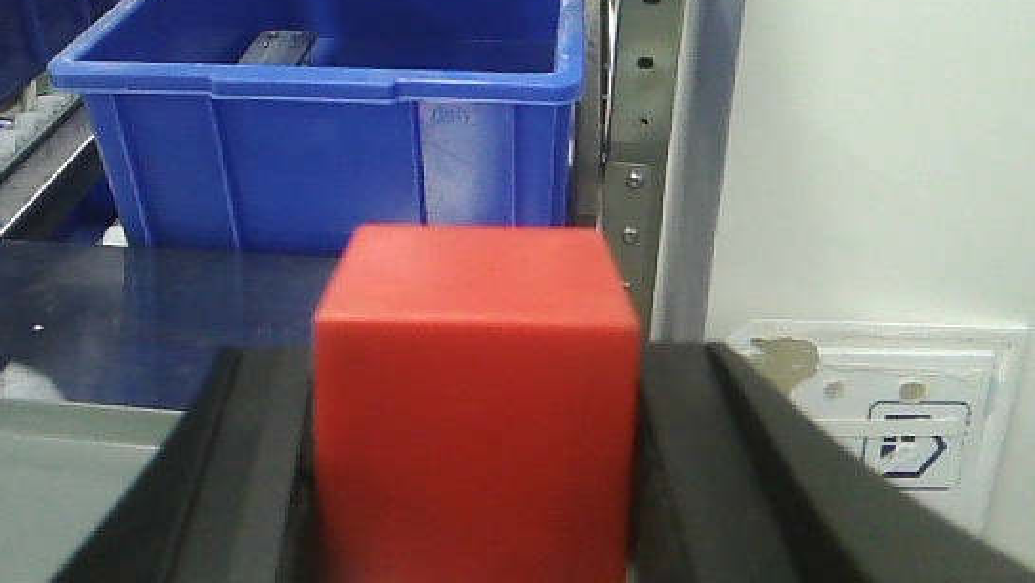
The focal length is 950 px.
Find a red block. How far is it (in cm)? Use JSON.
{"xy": [478, 348], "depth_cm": 8.9}
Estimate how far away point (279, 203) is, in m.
0.655
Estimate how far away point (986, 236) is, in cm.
81.8
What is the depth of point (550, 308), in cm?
9.2
